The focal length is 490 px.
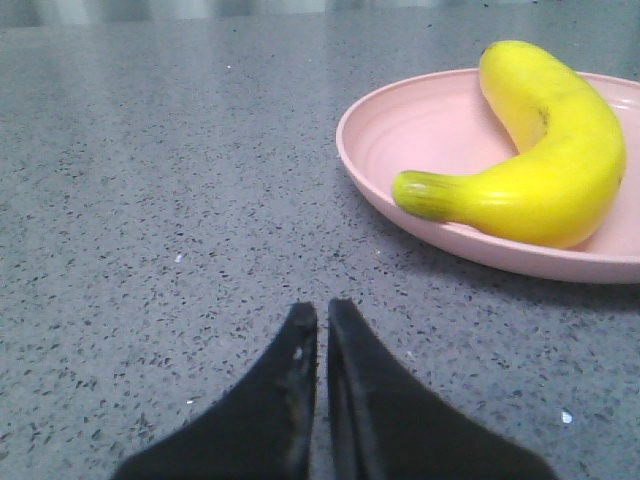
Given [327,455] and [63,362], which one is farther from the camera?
[63,362]

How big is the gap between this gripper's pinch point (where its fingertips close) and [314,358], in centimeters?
2.9

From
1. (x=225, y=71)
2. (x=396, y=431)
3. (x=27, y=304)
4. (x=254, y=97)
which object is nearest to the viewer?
(x=396, y=431)

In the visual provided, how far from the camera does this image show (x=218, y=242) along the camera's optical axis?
0.741 ft

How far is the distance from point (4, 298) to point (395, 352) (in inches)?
6.09

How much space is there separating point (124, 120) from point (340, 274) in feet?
0.735

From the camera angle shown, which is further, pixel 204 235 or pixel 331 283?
pixel 204 235

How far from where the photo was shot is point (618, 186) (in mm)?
196

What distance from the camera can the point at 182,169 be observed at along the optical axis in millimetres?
285

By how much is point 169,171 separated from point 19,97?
7.77 inches

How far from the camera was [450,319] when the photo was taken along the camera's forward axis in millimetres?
184

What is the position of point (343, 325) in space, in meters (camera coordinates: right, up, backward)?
(0.005, -0.021, -0.097)

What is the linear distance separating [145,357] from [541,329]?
141 mm

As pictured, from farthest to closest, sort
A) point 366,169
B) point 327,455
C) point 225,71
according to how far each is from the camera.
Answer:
point 225,71 → point 366,169 → point 327,455

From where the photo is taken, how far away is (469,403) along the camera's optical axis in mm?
154

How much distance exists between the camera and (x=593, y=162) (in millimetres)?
192

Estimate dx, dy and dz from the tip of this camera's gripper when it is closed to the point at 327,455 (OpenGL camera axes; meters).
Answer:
(0.002, -0.035, -0.027)

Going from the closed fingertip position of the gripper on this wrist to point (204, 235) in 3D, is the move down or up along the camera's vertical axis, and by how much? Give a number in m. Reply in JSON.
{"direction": "up", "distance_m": 0.026}

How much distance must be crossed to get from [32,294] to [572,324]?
208mm

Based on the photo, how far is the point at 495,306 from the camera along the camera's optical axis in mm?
189

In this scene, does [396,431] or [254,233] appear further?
[254,233]

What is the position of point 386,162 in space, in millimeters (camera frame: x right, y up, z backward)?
(36, 32, -273)

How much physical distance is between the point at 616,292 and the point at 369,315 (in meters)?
0.098

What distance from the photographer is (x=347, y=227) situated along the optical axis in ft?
0.763

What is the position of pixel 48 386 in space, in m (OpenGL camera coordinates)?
(-0.089, -0.054, -0.163)

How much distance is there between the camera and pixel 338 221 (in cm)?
23.6

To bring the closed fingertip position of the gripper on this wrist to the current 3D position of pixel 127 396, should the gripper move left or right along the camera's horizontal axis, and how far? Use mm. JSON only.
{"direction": "left", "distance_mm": 61}
